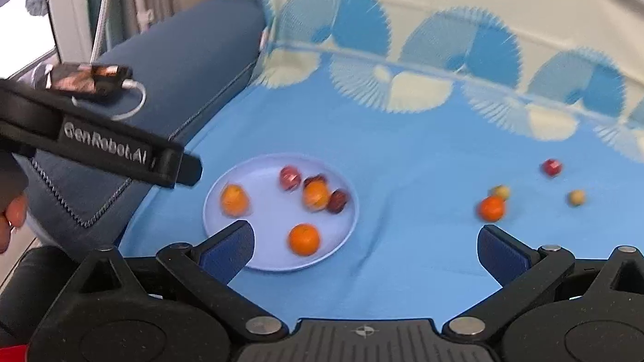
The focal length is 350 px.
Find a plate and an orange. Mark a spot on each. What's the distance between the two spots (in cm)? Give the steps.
Plate: at (277, 209), depth: about 45.1 cm
Orange: at (303, 240), depth: about 38.8 cm
Gap across the image: about 5.3 cm
Depth gap = 45.1 - 38.8 = 6.3 cm
Distance = sqrt(gap across the image^2 + depth gap^2) = sqrt(5.3^2 + 6.3^2) = 8.2 cm
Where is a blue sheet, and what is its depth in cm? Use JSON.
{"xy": [419, 171], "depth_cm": 54.3}
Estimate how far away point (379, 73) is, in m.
0.76
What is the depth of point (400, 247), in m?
0.42
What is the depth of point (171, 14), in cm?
100.4
